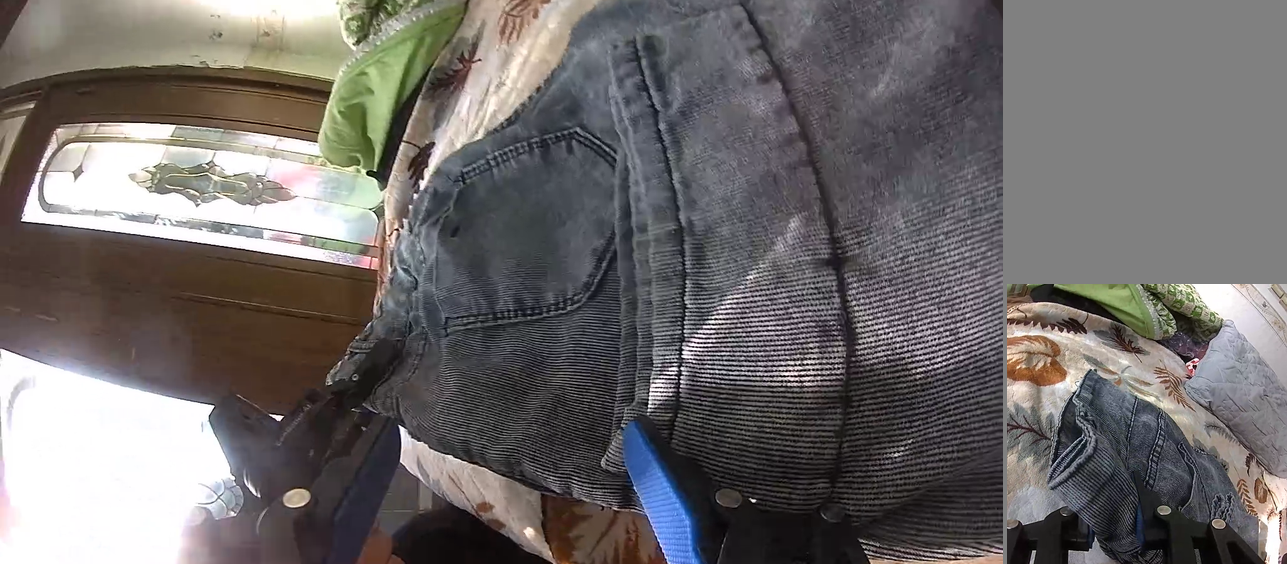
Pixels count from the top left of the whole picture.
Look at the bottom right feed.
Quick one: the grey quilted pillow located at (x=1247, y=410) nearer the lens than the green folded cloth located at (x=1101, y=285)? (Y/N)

N

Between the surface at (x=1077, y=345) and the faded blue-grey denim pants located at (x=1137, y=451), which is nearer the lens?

faded blue-grey denim pants located at (x=1137, y=451)

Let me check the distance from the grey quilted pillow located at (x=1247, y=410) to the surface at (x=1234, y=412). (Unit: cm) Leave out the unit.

4.8

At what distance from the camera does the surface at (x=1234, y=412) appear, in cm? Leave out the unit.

53.4

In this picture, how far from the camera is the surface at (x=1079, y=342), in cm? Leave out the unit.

31.6

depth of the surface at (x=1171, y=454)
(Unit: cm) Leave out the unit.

18.9

